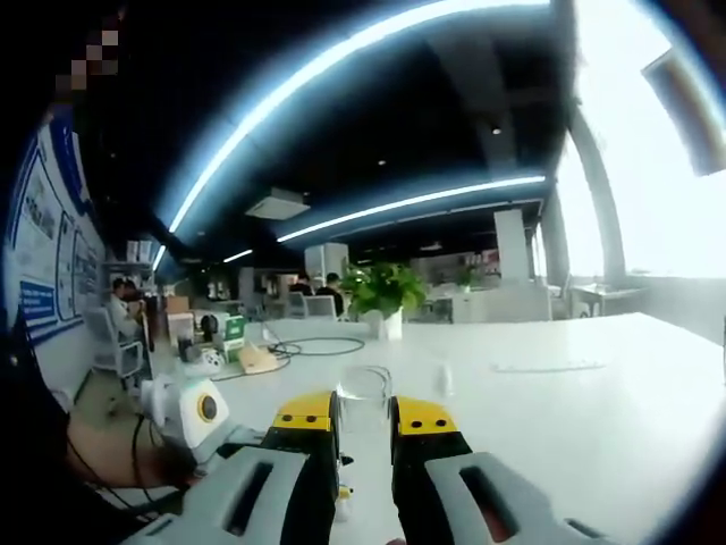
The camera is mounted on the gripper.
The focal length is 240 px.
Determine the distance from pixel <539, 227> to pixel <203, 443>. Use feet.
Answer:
19.6 feet.
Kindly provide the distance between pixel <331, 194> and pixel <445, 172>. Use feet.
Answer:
6.0 feet.
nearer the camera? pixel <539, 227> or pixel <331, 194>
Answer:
Pixel <331, 194>.
